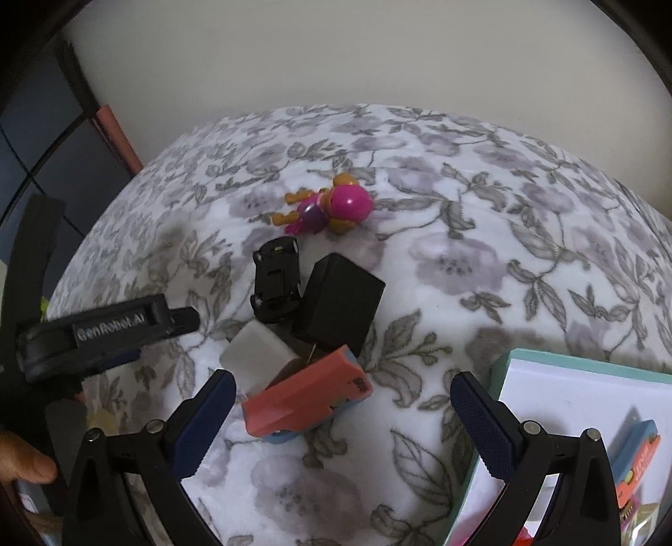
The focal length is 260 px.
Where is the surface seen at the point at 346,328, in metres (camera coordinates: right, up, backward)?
(0.003, -0.018, -0.145)

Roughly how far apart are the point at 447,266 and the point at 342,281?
0.09 meters

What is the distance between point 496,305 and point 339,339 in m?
0.11

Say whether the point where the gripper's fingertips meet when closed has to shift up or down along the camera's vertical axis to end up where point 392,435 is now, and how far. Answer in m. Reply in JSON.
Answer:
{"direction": "down", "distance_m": 0.046}

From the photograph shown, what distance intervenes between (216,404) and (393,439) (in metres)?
0.10

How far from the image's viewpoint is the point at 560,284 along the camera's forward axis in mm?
151

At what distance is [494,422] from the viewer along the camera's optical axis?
2.67 inches

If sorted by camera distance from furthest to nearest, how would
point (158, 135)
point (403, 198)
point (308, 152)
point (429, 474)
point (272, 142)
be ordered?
1. point (158, 135)
2. point (272, 142)
3. point (308, 152)
4. point (403, 198)
5. point (429, 474)

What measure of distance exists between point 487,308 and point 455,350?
1.56 inches

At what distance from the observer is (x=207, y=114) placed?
1.787 feet

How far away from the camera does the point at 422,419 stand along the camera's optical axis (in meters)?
0.14

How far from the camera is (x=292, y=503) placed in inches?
4.80

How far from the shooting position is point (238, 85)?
0.43 meters

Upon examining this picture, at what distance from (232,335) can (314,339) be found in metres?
0.09

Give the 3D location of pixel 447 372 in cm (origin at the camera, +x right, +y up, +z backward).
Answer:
(6.6, -4.7, -14.6)

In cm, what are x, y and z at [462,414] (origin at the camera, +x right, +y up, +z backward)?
(5.1, -5.0, -9.2)

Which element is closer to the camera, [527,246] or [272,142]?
[527,246]

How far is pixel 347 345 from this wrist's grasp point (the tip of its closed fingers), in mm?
18

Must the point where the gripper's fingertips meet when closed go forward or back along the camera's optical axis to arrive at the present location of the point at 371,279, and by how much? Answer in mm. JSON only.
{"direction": "forward", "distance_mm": 27}

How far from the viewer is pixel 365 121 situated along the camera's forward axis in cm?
32.1

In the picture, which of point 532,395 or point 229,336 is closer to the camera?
point 532,395

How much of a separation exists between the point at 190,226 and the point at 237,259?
115 mm

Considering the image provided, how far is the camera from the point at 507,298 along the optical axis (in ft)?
0.52

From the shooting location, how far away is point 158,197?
357mm

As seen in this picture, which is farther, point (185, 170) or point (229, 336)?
point (185, 170)

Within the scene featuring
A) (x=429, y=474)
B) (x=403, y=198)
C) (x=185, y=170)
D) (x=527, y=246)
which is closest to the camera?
(x=429, y=474)

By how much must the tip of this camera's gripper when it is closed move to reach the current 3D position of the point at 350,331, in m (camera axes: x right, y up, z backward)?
(0.004, 0.017, -0.017)
